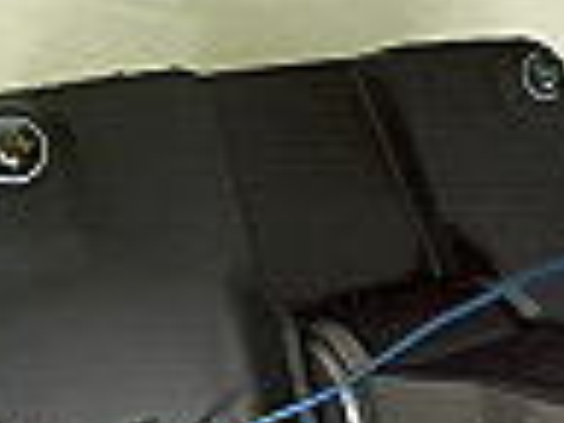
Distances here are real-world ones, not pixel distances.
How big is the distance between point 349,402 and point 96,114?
0.293 metres

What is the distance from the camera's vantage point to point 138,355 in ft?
1.299

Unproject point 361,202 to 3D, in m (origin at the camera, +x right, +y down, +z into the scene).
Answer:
(0.075, -0.008, 0.518)

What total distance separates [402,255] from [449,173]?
0.303 feet

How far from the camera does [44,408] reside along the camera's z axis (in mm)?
373

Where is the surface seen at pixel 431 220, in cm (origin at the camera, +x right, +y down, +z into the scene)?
(14.1, 0.9, 51.7)

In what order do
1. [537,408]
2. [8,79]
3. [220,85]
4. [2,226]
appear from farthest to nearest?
[8,79]
[220,85]
[2,226]
[537,408]

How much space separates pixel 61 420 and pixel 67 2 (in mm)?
564

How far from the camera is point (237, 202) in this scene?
444mm

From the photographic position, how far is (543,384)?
261 millimetres

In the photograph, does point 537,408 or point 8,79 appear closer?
point 537,408

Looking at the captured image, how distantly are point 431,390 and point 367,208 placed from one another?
9.19 inches

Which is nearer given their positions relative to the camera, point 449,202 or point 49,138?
point 49,138

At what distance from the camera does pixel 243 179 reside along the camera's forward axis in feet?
1.597

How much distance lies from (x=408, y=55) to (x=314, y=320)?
0.985 ft

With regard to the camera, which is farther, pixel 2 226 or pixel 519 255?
pixel 519 255

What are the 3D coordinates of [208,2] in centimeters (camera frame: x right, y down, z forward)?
(-10.9, -30.8, 78.3)

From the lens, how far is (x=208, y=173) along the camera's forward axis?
0.444m

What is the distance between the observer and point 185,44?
759mm

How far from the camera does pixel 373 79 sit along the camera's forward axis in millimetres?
555

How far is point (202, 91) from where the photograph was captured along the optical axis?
460 millimetres

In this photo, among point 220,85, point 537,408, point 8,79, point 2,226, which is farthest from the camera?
point 8,79

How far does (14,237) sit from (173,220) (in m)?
0.121
